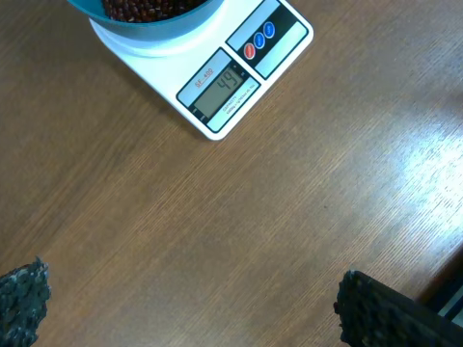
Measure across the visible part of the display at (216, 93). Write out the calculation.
Real size ≈ 5.1 cm
Endpoints: (201, 111), (235, 73)
Size in pixels = √((235 - 201)² + (111 - 73)²) = 51 px
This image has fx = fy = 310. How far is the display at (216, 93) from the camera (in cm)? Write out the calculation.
Depth = focal length · real size / size in pixels = 310 · 5.1 / 51 = 31.0 cm
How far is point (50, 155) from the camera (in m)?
0.33
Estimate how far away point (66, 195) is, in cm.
32.8
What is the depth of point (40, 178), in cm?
33.0
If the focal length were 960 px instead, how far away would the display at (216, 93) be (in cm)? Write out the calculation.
Depth = focal length · real size / size in pixels = 960 · 5.1 / 51 = 96.0 cm
